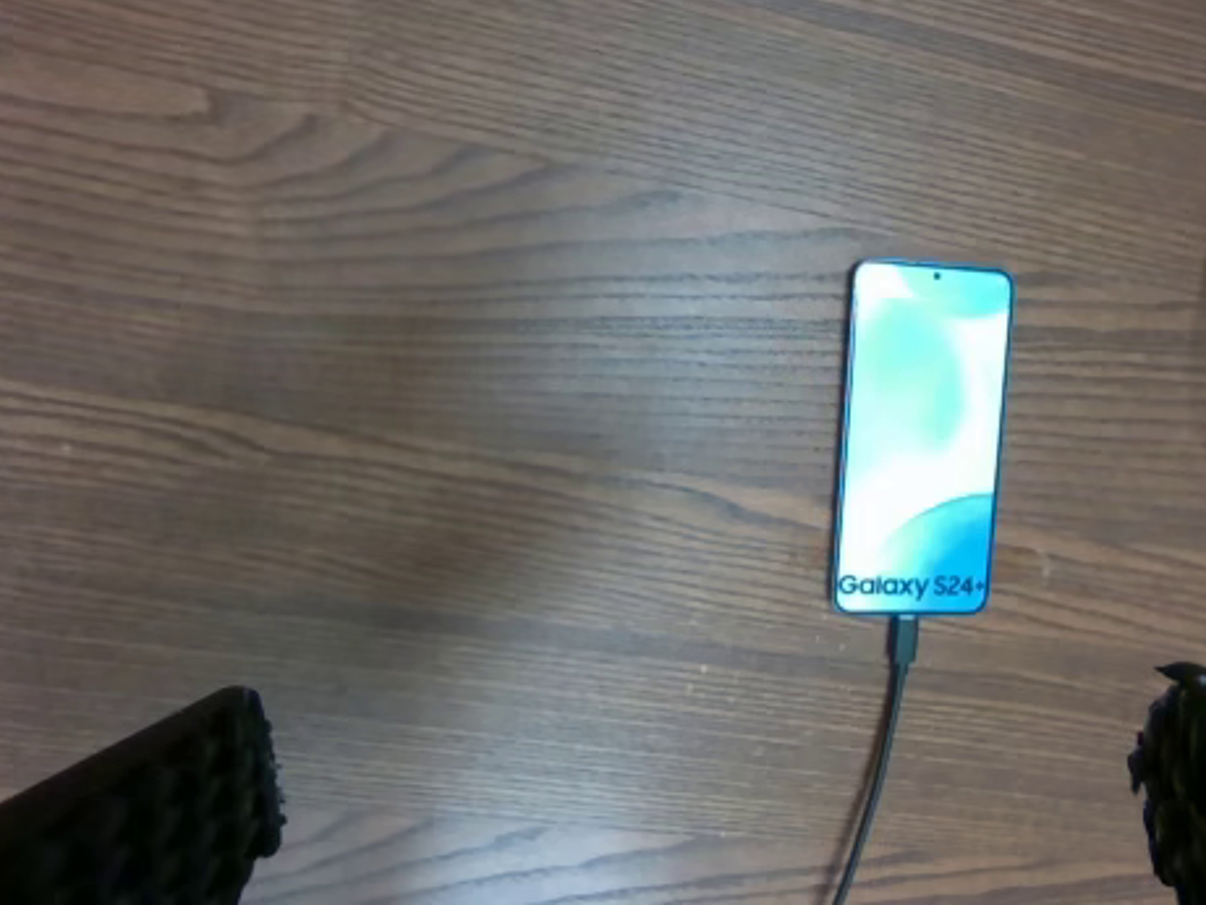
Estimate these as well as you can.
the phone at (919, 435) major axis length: 0.155 meters
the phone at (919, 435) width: 0.074 meters
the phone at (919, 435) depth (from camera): 0.378 meters
